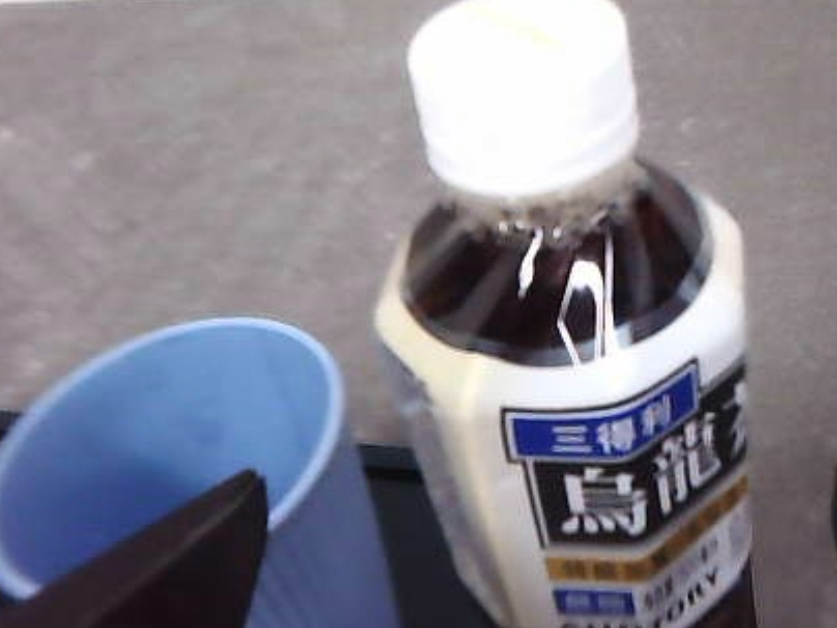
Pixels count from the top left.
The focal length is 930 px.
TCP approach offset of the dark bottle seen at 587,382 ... 1.4 centimeters
